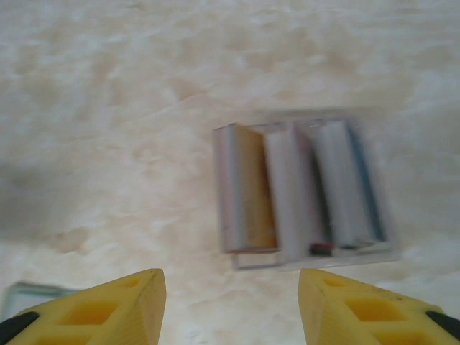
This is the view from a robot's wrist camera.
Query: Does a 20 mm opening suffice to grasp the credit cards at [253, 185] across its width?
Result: No
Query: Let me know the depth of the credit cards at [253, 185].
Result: Roughly 18.8 cm from the viewpoint.
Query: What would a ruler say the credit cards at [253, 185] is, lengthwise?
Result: I make the credit cards at [253, 185] about 8.6 cm.
